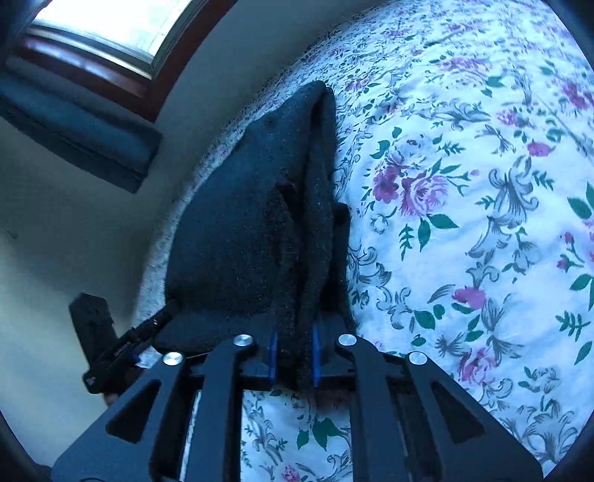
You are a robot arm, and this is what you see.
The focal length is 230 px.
which is deeper the flowered sheet near <464, 185> or the point at <319, 145>
Format: JSON Answer: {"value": "point at <319, 145>"}
Is the point at <319, 334> at less than 100 millimetres from the camera? Format: JSON Answer: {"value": true}
Is the point at <456, 162> more than 200 millimetres from where the picture was taken? Format: JSON Answer: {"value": false}
Please report the distance between the lens and the point at <367, 194>. (in millimetres) No need to be exact. Format: JSON Answer: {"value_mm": 134}
Depth check: is the point at <415, 99> in front of the point at <388, 347> from the camera's point of view? Format: JSON Answer: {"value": false}
Under 190 millimetres from the camera, the point at <369, 290>? Format: JSON Answer: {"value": true}
